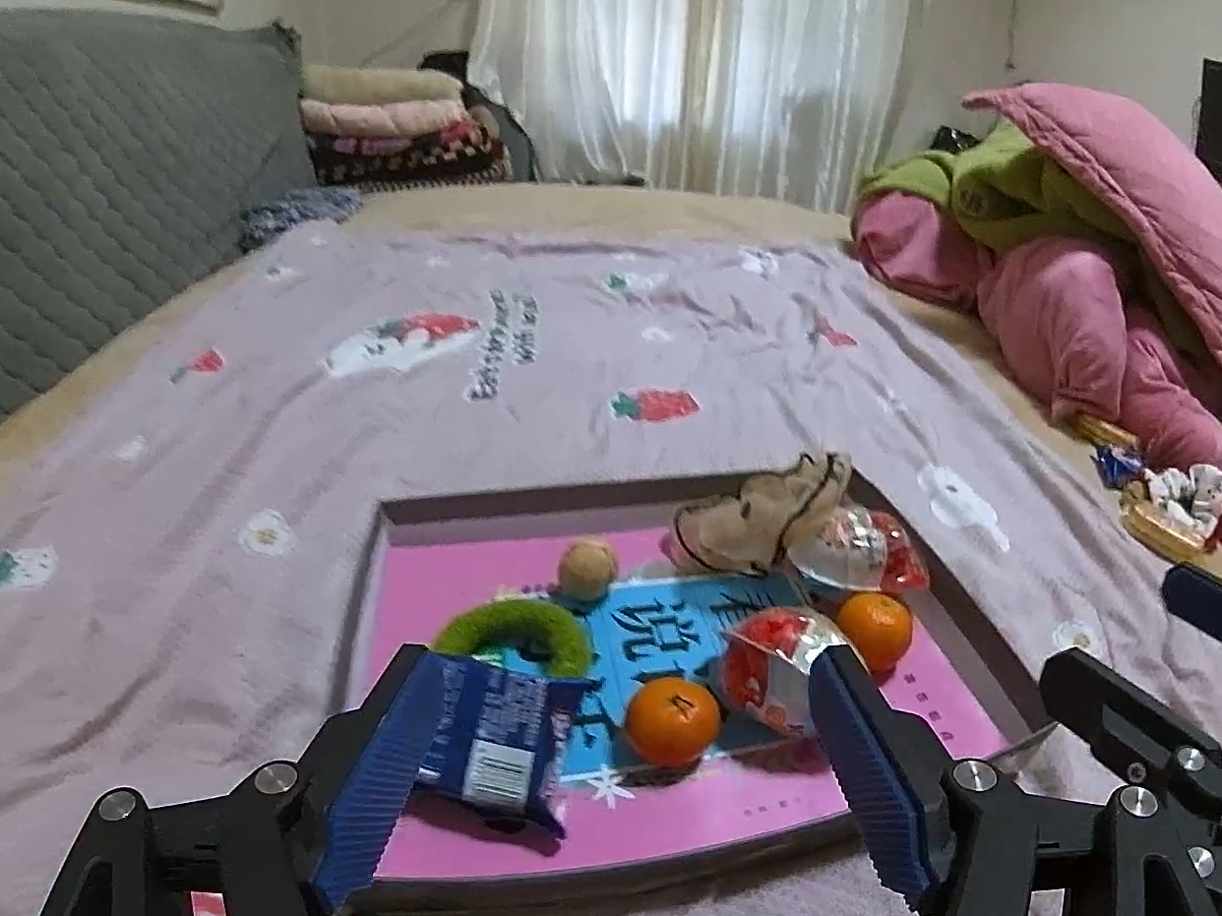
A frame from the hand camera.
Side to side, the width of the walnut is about 0.03 meters.
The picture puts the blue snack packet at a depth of 0.20 meters.
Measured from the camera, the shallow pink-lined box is 0.26 meters away.
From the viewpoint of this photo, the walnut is 0.30 meters away.
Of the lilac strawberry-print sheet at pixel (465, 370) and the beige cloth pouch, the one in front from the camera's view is the beige cloth pouch.
